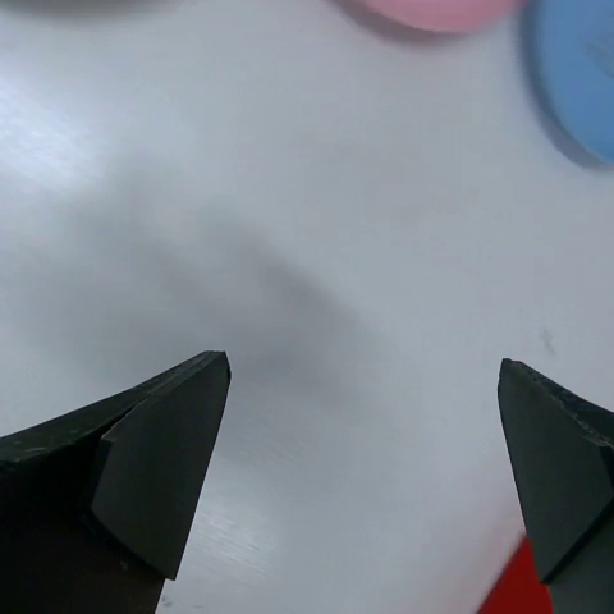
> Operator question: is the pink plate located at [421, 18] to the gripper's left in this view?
no
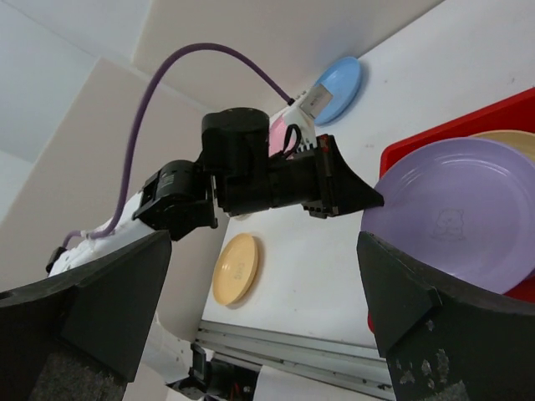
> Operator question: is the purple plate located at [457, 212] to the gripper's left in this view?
no
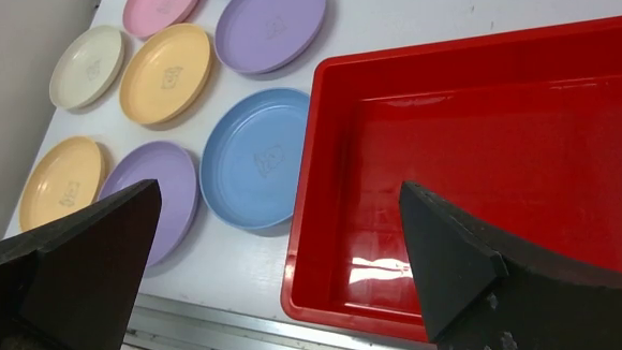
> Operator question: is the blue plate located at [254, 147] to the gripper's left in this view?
yes
